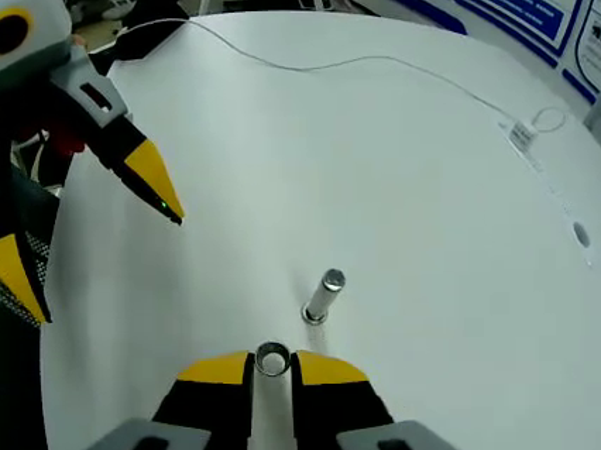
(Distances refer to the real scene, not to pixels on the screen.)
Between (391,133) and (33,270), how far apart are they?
1.134ft

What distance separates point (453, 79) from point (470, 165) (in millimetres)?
257

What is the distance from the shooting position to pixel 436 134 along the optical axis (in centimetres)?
33.0

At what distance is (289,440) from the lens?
0.144m

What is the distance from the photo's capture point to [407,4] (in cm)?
242.5

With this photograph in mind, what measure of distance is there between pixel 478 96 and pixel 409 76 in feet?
0.476

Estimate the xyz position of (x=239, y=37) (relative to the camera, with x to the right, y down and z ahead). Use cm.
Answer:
(-10.3, -33.3, 44.5)

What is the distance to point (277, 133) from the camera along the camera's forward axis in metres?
0.294

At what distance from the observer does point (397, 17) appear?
2.646 metres

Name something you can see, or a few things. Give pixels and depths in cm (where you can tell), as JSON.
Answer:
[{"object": "spring", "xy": [272, 359]}, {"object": "pin", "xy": [322, 296], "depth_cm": 14.9}]

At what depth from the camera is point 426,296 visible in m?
0.209

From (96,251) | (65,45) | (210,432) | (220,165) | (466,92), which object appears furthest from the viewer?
(466,92)

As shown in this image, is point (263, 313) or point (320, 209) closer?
point (263, 313)

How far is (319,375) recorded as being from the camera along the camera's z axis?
8.5 centimetres

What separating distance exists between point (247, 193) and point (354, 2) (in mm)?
4330

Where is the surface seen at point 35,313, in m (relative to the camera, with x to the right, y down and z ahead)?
(-0.125, 0.045, 0.096)

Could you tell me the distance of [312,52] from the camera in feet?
1.393

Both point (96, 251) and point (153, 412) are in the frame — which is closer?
point (153, 412)
